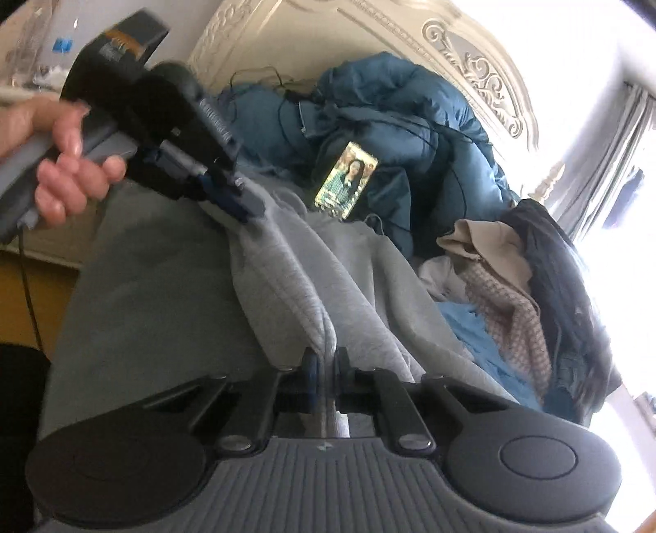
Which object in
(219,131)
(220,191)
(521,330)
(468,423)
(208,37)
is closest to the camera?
(468,423)

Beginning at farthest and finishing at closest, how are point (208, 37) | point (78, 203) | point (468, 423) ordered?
point (208, 37)
point (78, 203)
point (468, 423)

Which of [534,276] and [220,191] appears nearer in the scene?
[220,191]

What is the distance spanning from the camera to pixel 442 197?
2.061 ft

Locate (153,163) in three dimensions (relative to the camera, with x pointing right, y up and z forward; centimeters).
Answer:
(-13.1, 9.0, 19.4)

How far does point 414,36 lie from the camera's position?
29.66 inches

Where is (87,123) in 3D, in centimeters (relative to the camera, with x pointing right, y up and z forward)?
(-14.7, 9.8, 12.7)

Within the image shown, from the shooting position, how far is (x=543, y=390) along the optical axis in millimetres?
399

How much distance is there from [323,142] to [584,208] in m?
1.970

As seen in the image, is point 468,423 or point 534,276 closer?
point 468,423

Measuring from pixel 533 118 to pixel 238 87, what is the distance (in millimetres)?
1327

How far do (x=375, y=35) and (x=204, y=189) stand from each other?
914 millimetres

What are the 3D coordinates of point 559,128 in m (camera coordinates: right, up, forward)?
(1.303, 0.859, 1.183)

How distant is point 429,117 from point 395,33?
39.3 cm

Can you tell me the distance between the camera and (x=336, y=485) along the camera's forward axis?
0.047m

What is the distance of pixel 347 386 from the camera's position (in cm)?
9.8

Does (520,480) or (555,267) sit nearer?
(520,480)

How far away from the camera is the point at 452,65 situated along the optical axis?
0.854 metres

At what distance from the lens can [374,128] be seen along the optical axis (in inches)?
20.62

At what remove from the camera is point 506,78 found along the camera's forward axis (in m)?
0.915

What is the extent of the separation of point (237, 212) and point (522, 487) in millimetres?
229

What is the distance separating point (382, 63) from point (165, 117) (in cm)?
76.9

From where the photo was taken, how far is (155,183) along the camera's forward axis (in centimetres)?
21.2
